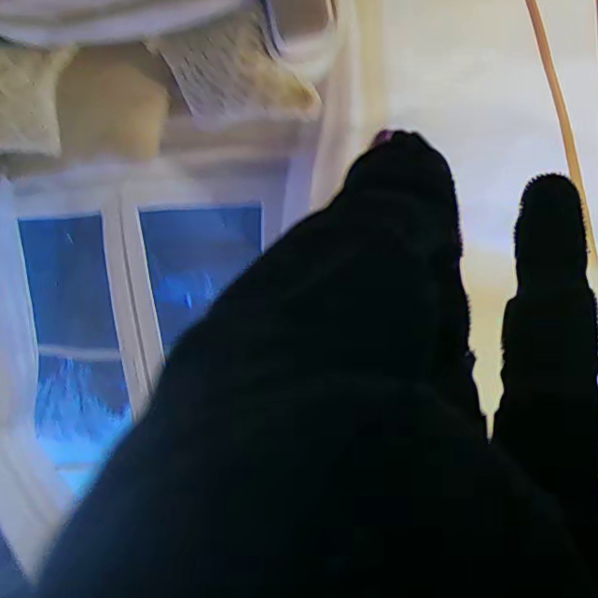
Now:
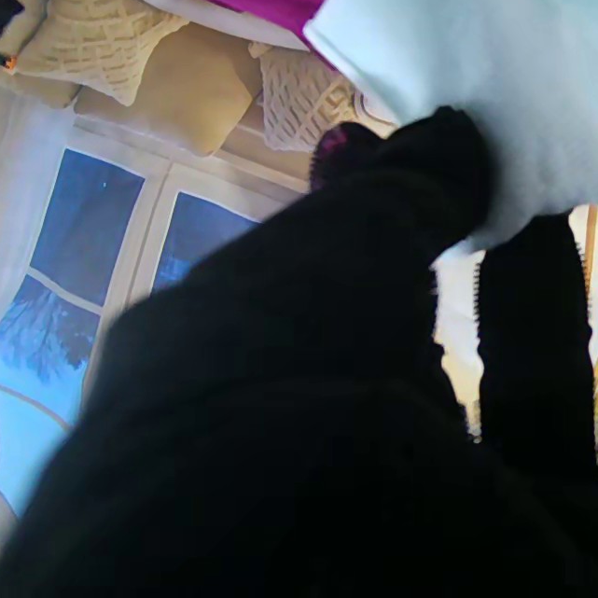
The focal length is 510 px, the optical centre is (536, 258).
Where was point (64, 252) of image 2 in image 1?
[62, 316]
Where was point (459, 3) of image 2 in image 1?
out of view
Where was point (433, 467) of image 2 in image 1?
on the gripper
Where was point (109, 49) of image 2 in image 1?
[13, 106]
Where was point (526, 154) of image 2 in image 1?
out of view
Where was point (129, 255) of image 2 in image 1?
[121, 293]
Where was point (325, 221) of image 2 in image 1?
on the gripper
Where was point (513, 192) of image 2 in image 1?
out of view
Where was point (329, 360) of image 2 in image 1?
on the gripper
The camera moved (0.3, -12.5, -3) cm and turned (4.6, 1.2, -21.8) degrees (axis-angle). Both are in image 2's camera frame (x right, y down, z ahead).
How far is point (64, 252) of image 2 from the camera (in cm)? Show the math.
In image 1: (62, 316)
Lens distortion: too large to triangulate
Estimated depth ~ 81.5 cm
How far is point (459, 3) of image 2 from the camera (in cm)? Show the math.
In image 1: out of view, so can't triangulate
Estimated depth ~ 9.5 cm
